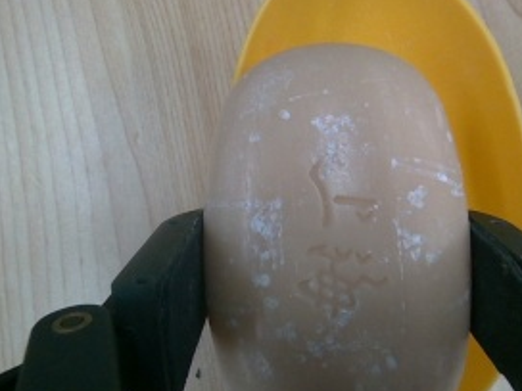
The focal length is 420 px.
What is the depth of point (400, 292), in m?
0.07
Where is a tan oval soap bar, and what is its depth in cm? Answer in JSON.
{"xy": [336, 223], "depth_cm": 7.4}
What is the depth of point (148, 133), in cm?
16.8
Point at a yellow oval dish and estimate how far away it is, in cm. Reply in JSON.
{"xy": [417, 22], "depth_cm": 11.1}
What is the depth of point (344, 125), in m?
0.08
